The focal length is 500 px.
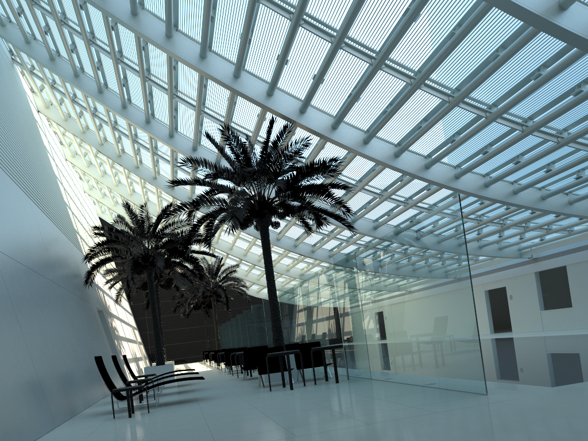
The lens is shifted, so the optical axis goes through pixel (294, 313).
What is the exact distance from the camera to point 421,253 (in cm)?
768

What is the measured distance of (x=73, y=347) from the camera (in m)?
12.5

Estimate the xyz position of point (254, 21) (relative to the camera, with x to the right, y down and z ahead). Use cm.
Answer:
(-90, -662, 1135)

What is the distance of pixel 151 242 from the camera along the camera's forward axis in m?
18.9

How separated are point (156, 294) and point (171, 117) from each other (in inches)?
364

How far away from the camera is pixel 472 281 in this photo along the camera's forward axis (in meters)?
26.6

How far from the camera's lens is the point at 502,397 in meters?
6.16

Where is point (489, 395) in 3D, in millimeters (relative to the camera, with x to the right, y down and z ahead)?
(2483, 1045, 6359)

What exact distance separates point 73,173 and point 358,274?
89.6 feet

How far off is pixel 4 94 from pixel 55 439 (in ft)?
43.3

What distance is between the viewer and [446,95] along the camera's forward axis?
11.1 meters

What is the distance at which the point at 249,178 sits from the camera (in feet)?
41.1

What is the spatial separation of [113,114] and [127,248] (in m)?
6.22

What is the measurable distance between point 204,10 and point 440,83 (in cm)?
549

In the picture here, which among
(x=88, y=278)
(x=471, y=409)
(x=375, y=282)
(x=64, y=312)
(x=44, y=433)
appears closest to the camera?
(x=471, y=409)

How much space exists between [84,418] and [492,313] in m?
28.4

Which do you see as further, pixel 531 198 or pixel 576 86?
pixel 531 198

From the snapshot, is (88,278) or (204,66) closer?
(204,66)

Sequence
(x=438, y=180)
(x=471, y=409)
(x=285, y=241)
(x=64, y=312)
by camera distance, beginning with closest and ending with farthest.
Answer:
(x=471, y=409) → (x=64, y=312) → (x=438, y=180) → (x=285, y=241)

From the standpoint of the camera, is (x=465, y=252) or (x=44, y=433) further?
(x=44, y=433)

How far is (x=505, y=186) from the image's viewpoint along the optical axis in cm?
1463

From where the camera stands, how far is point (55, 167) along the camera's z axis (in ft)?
73.7

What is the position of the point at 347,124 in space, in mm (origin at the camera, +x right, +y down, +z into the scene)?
(1464, -5220, 13801)
